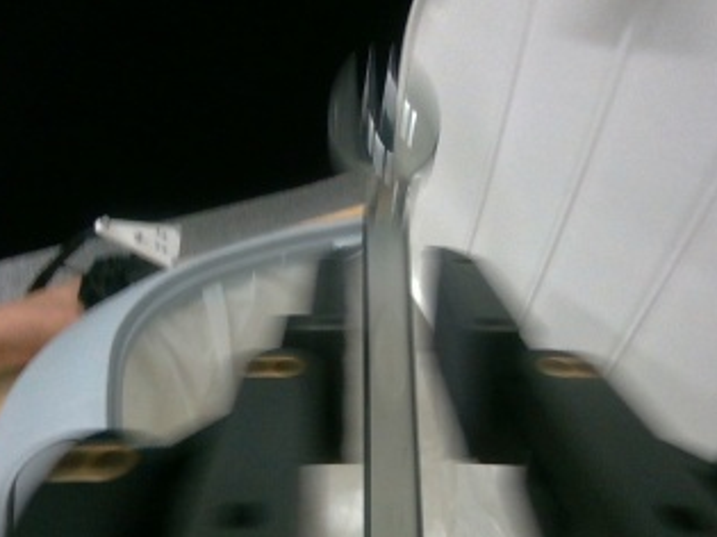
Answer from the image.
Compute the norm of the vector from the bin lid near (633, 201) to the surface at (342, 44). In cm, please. 126.5 cm
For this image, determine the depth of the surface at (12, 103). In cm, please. 107.0 cm
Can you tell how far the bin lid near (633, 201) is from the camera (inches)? 5.0 in
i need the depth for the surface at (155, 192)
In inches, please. 52.7 in
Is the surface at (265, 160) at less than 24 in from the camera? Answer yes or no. no
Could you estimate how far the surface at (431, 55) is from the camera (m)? 0.175 m
